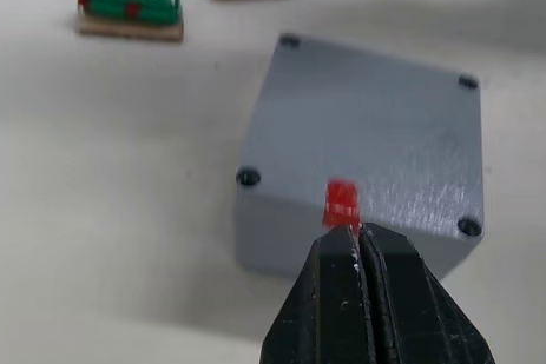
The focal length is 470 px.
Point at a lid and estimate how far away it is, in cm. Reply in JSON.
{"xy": [376, 143], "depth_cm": 14.7}
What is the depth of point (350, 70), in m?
0.16
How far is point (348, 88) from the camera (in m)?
0.16
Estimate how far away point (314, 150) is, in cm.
14.2
